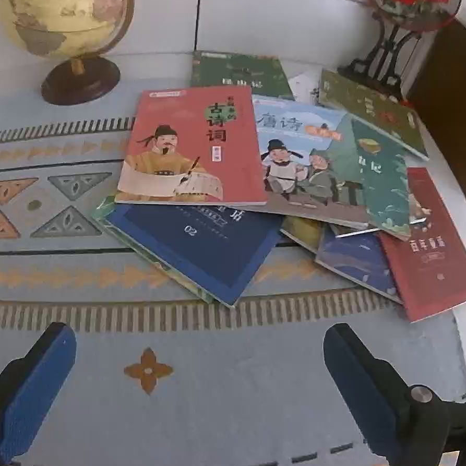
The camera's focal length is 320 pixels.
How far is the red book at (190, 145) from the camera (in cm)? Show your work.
Actual size ~ 16.3 cm
Endpoints: (128, 145), (258, 145)
Apparent size = 258 - 128 = 130 px
Depth = focal length * actual size / apparent size = 320 * 16.3 / 130 = 40.1 cm
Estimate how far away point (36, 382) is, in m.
0.079
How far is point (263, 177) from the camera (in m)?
0.357
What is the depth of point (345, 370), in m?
0.088
